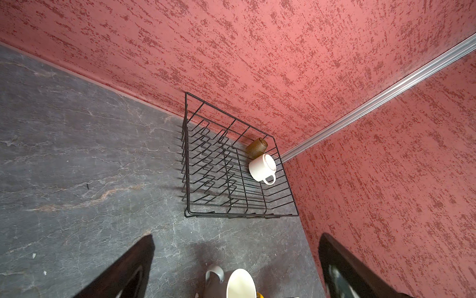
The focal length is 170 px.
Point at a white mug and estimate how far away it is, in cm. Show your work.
Location: (261, 167)
Endpoints: (252, 177), (275, 165)
Apparent size = √((275 - 252)² + (177 - 165)²) = 26 px
Real size ≈ 10.2 cm
Distance from the camera = focal length · real size / apparent size = 170 · 10.2 / 26 = 66.7 cm
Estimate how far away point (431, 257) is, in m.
0.56
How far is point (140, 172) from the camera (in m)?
0.41
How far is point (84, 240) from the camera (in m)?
0.29
